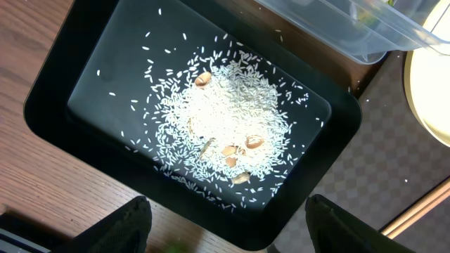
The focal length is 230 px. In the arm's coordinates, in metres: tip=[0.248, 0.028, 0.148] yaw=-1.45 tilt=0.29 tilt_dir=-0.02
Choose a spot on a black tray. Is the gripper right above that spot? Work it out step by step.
Black tray: at (80, 126)
Spot straight below the gripper: (219, 134)
Gap right in the image ~ -0.151 m
Gap up in the image ~ 0.006 m
Image right, in the arm's axes = (cos(yaw), sin(yaw)) = (cos(-1.45), sin(-1.45)) = (0.121, -0.993)
Image up, in the arm's axes = (-sin(yaw), cos(yaw)) = (0.993, 0.121)
Move = gap right * image right + gap up * image up = -0.151 * (0.121, -0.993) + 0.006 * (0.993, 0.121) = (-0.012, 0.151) m
Goal = tip + move = (0.248, 0.028) + (-0.012, 0.151) = (0.236, 0.179) m
Distance to move = sqrt((-0.012)**2 + 0.151**2) = 0.151 m
Lined up (within 0.02 m)? 0.151 >= 0.02, so no
